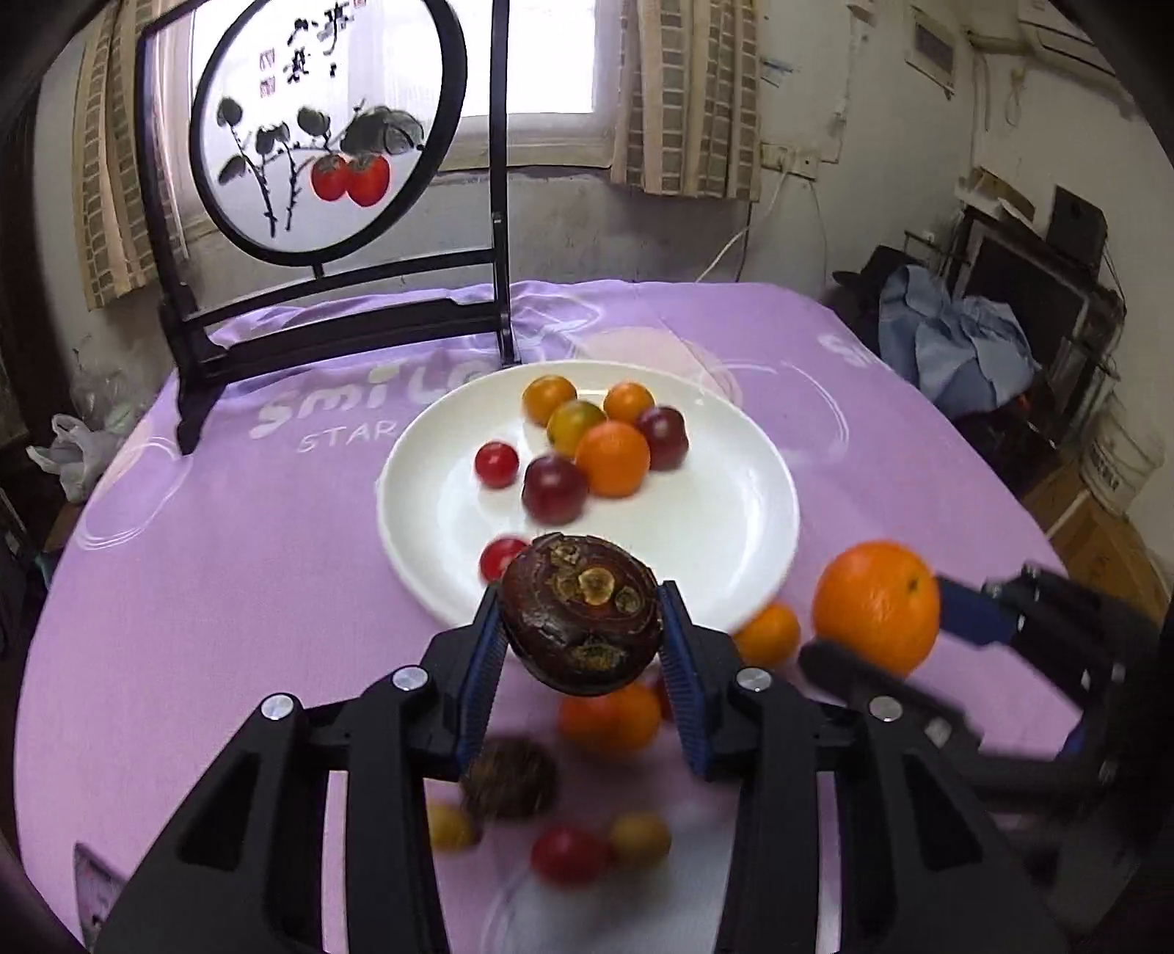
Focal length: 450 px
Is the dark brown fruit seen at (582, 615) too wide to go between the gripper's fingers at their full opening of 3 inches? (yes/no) No
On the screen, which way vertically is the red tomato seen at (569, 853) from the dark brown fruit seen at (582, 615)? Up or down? Down
